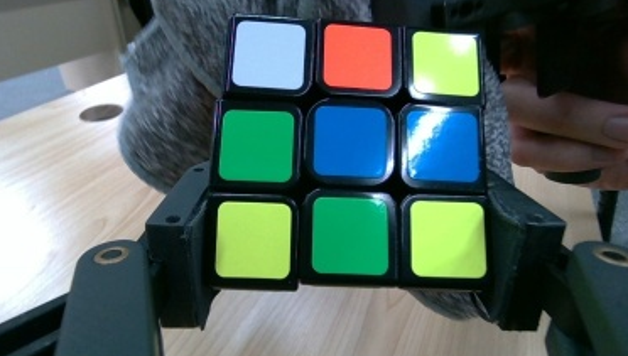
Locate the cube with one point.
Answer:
(351, 149)

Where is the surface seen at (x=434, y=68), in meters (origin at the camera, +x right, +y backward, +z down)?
(0.028, -0.087, -0.026)

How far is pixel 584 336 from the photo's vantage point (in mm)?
65

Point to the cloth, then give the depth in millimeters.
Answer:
[171, 95], 151 millimeters

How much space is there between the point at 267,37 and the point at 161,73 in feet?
0.287

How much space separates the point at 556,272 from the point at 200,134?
0.133 metres

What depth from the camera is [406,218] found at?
82 millimetres

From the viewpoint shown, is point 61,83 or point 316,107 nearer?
point 316,107

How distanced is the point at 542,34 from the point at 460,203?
9.0 cm

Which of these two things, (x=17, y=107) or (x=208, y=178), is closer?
(x=208, y=178)

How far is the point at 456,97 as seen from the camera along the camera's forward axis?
0.087 m

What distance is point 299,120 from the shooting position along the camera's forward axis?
8.4cm

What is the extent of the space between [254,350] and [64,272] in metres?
0.142

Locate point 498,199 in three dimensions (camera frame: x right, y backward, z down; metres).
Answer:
(0.041, -0.084, 0.005)

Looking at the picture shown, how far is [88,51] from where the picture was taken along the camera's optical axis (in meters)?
1.621

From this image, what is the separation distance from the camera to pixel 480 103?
0.088 metres

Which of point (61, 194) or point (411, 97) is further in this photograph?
point (61, 194)

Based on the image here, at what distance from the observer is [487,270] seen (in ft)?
0.268

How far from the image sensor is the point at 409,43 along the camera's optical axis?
87mm
